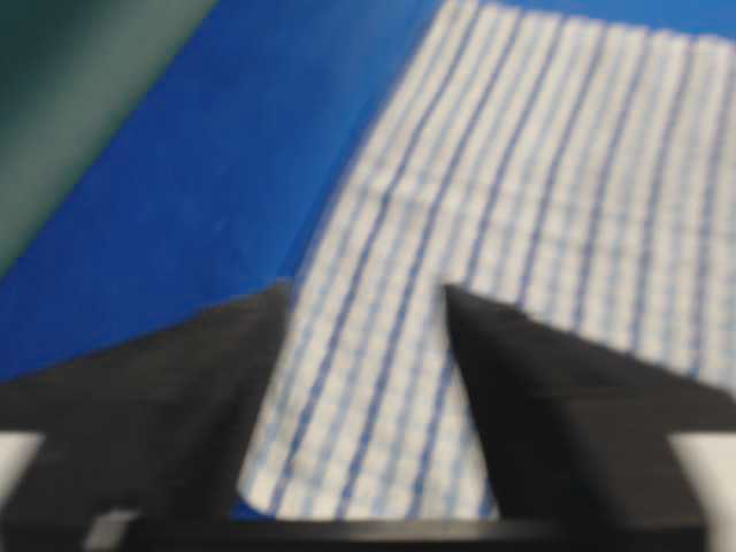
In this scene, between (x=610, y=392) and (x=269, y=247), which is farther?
(x=269, y=247)

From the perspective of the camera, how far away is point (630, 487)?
3.74 inches

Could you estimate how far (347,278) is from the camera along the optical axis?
40.3 cm

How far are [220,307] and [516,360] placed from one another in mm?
64

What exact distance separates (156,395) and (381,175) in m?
0.347

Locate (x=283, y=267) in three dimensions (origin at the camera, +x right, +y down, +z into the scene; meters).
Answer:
(-0.040, -0.002, 0.412)

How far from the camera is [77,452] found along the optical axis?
96mm

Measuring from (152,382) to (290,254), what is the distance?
0.301m

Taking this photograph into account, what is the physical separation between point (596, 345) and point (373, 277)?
29.0cm

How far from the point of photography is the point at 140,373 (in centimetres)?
11.8

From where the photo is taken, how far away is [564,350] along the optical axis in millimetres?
120

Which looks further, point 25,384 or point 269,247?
point 269,247

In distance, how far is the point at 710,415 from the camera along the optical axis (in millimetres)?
90

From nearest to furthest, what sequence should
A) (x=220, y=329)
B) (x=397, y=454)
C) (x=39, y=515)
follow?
(x=39, y=515)
(x=220, y=329)
(x=397, y=454)

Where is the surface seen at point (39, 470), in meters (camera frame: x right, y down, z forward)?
(-0.039, 0.025, 0.090)

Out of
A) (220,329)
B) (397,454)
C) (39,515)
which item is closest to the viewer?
(39,515)

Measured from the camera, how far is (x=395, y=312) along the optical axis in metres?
0.385

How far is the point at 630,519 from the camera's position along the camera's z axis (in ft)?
0.310

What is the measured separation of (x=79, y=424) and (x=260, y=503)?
0.783ft

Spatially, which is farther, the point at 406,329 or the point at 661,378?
the point at 406,329

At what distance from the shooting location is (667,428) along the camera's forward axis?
89 millimetres

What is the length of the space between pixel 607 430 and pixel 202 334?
75 millimetres

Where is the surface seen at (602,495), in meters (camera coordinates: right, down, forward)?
(0.033, 0.030, 0.096)
